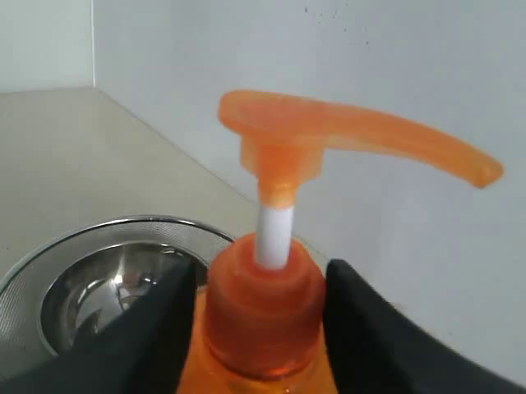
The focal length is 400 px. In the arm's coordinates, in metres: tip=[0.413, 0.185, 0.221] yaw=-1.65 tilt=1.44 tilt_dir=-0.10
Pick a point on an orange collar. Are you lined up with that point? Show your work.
Orange collar: at (263, 312)
Spot straight below the gripper: (260, 286)
Error right in the picture ≈ -0.001 m
Error up in the picture ≈ -0.018 m
Picture right, in the arm's axes = (cos(yaw), sin(yaw)) = (cos(-1.65), sin(-1.65)) = (-0.079, -0.997)
Picture up, in the arm's axes = (-sin(yaw), cos(yaw)) = (0.997, -0.079)
Move = error right × picture right + error up × picture up = -0.001 × (-0.079, -0.997) + (-0.018) × (0.997, -0.079) = (-0.018, 0.002) m
Goal = tip + move = (0.413, 0.185) + (-0.018, 0.002) = (0.395, 0.187) m
Length of the move = √((-0.018)² + 0.002²) = 0.018 m
Lined up (within 0.02 m)? 0.018 < 0.02, so yes
